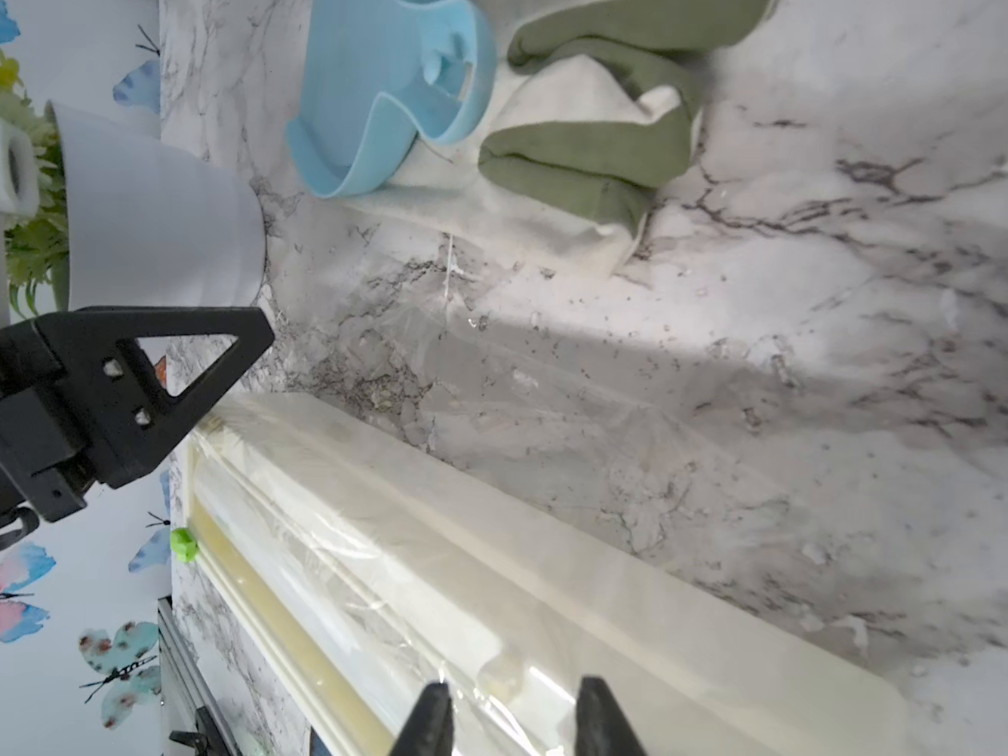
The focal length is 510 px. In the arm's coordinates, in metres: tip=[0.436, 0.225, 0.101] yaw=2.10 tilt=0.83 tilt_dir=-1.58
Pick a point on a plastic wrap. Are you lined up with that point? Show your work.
Plastic wrap: at (393, 577)
Spot straight below the gripper: (702, 579)
Error right in the image ≈ -0.072 m
Error up in the image ≈ 0.000 m
Image right, in the arm's axes = (cos(yaw), sin(yaw)) = (cos(2.10), sin(2.10)) = (-0.505, 0.863)
Image up, in the arm's axes = (-sin(yaw), cos(yaw)) = (-0.863, -0.505)
Move = error right * image right + error up * image up = -0.072 * (-0.505, 0.863) + 0.000 * (-0.863, -0.505) = (0.036, -0.062) m
Target = tip + move = (0.436, 0.225) + (0.036, -0.062) = (0.472, 0.163) m
Length of the move = sqrt(0.036^2 + (-0.062)^2) = 0.072 m
Lined up (within 0.02 m)? 0.072 >= 0.02, so no
